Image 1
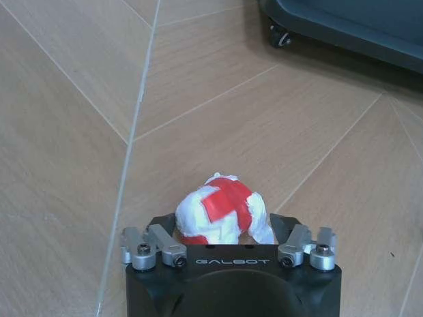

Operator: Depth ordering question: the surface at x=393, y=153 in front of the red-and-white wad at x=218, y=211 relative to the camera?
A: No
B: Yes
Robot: A
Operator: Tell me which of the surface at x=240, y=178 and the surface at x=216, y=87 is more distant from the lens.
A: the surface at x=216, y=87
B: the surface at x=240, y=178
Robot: A
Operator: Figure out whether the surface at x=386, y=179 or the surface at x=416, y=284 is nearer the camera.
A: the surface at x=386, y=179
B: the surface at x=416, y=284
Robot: B
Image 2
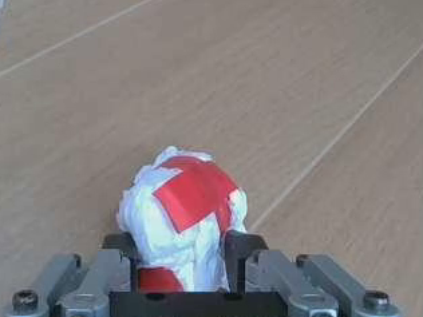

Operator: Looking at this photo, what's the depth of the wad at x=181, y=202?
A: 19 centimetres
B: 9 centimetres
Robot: A
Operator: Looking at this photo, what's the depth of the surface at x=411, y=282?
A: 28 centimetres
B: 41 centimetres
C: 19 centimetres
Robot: A
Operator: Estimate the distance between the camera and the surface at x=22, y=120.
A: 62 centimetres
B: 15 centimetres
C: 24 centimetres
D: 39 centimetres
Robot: C
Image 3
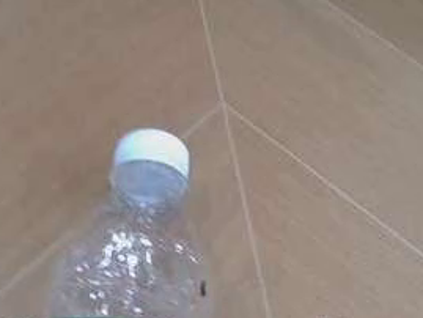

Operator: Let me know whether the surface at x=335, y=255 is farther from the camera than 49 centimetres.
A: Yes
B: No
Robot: B
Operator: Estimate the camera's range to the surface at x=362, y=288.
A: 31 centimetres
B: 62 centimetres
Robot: A
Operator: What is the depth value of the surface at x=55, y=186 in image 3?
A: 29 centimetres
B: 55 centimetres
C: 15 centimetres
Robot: A
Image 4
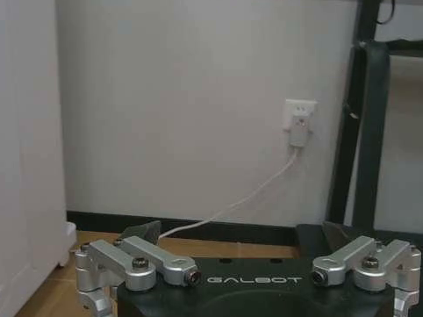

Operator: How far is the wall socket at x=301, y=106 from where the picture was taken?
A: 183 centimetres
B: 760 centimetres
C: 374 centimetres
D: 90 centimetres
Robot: D
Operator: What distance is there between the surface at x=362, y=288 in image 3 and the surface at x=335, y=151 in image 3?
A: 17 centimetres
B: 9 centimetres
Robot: B
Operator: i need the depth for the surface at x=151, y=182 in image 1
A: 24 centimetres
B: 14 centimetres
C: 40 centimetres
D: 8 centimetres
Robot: A
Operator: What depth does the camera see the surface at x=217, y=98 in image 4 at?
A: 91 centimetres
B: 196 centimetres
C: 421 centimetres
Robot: A
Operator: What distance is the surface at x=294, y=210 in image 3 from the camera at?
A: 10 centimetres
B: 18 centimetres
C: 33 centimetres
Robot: C
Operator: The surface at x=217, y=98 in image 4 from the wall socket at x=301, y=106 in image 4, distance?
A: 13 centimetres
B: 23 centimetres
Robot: B
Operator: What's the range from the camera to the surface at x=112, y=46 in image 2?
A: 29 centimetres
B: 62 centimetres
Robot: A
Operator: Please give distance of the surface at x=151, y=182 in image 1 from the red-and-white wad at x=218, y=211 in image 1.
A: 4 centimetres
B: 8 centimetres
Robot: B
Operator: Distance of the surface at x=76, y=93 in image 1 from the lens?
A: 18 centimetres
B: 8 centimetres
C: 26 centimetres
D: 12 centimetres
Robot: C
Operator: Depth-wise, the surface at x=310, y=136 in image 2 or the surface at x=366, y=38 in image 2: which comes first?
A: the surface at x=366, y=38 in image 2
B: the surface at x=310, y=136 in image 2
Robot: B
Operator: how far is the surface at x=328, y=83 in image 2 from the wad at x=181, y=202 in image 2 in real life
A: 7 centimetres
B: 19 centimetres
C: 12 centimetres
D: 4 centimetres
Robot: B
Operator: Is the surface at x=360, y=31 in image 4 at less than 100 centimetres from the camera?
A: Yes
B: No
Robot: A
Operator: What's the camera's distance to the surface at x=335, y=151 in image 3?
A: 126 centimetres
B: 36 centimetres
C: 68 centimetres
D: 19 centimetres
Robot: B
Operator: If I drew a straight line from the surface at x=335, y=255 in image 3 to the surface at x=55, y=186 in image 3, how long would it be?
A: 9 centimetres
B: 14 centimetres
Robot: B
